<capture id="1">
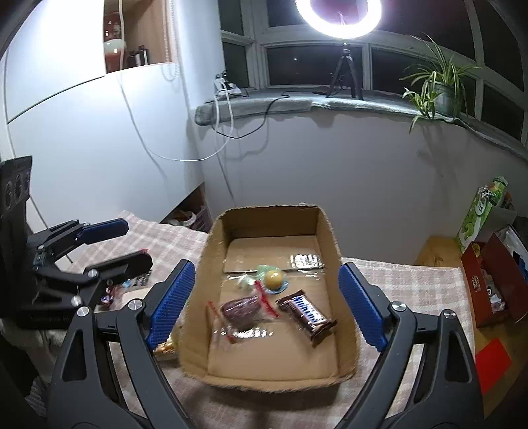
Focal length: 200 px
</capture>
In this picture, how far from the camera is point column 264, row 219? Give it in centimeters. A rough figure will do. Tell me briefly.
Roughly 33 cm from the viewpoint.
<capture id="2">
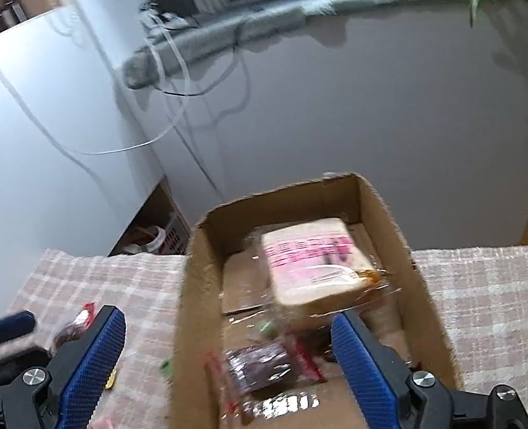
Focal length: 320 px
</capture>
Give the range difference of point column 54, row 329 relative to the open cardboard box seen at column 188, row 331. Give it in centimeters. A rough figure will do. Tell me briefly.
Something like 10 cm.
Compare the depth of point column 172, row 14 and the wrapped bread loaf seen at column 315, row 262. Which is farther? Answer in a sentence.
Point column 172, row 14 is the more distant one.
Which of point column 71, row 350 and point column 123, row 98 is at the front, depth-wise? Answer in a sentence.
The nearer one is point column 71, row 350.
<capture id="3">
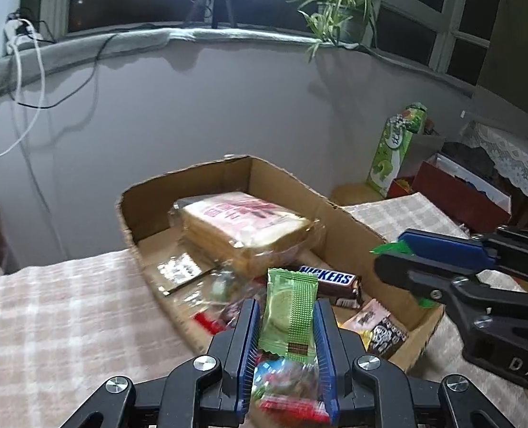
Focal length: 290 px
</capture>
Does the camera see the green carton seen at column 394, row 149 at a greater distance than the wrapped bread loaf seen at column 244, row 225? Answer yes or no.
yes
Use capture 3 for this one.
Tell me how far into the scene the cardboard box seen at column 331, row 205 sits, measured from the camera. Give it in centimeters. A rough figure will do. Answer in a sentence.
I'd estimate 27 cm.
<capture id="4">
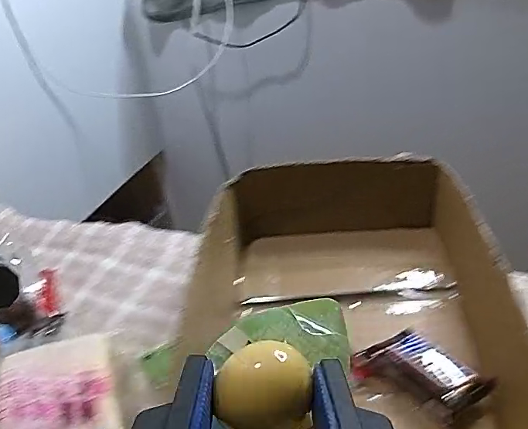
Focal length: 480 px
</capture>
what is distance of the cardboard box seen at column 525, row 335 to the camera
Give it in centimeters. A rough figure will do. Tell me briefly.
19 cm, roughly.
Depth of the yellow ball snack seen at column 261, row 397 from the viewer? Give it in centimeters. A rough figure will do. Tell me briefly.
Maybe 11 cm.
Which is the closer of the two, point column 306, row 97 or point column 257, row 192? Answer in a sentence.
It's point column 257, row 192.
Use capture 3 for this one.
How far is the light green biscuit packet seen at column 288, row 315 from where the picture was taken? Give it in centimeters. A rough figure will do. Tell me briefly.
Estimated at 11 cm.
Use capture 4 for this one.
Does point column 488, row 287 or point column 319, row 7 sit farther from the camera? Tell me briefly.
Probably point column 319, row 7.
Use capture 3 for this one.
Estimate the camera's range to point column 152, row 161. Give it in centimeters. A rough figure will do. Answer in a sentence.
The camera is 61 cm from point column 152, row 161.
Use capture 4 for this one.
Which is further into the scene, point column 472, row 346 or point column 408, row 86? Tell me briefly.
point column 408, row 86
